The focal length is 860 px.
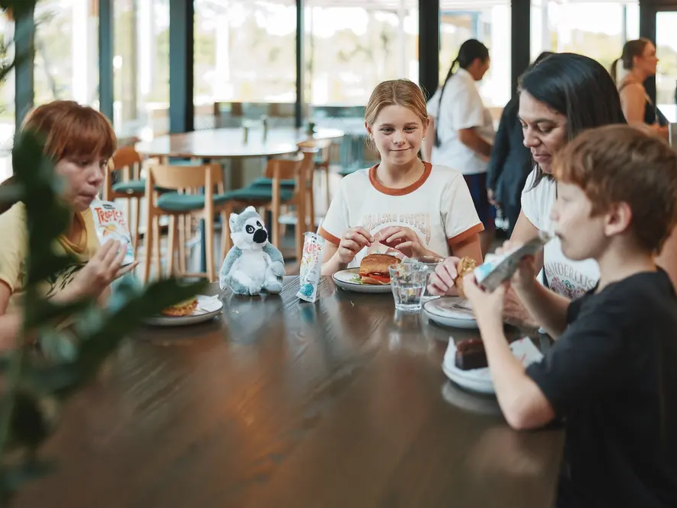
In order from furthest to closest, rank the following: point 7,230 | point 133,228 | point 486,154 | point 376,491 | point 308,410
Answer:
1. point 133,228
2. point 486,154
3. point 7,230
4. point 308,410
5. point 376,491

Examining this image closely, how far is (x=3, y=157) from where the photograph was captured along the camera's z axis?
1.60ft

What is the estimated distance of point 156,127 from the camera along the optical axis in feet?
26.4

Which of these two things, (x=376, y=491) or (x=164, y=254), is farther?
(x=164, y=254)

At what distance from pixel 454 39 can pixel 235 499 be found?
24.6 ft

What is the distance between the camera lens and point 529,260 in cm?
160

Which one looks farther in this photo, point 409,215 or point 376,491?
point 409,215

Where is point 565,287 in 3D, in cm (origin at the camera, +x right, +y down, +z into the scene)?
(55, 8, 210)

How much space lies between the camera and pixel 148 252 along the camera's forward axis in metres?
5.67

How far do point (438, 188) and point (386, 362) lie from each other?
4.10 ft

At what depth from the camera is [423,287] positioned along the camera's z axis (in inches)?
80.2

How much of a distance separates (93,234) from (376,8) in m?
6.93

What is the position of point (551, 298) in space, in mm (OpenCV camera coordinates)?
(412, 85, 1668)

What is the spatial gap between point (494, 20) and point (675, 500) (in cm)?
708

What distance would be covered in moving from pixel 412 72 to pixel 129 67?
105 inches

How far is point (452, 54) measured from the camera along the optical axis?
8031 mm

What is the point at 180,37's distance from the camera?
7.63m

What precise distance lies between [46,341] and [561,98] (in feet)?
5.87

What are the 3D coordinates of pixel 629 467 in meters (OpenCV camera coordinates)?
(0.46, 0.33, 1.35)

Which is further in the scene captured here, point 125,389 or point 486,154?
point 486,154

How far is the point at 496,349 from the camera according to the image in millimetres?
1357

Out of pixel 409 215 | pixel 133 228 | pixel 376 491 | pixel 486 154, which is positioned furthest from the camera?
pixel 133 228

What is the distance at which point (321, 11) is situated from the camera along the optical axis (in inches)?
352
